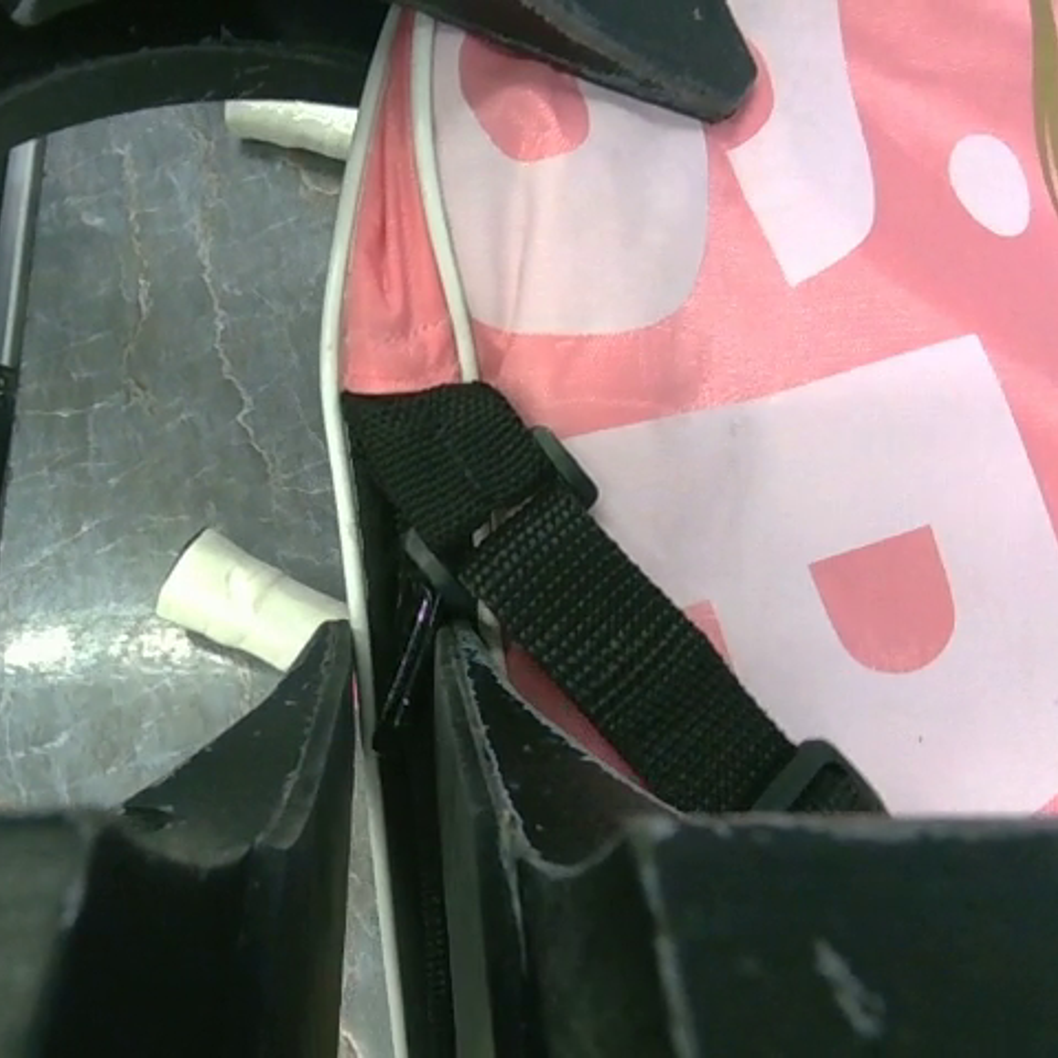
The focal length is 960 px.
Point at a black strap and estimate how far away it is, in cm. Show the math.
Position in the image: (452, 457)
Edges: (544, 669), (643, 575)
Span in the image = √((643 − 544)² + (669 − 575)²) = 137 px
Actual span ≈ 1.9 cm
Distance = focal length × actual span / span in the image = 960 × 1.9 / 137 = 13.3 cm
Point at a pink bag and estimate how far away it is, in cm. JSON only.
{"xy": [893, 318], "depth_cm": 16.3}
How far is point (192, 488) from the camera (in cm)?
31.6
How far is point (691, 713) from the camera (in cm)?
12.2
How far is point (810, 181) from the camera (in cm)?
16.4
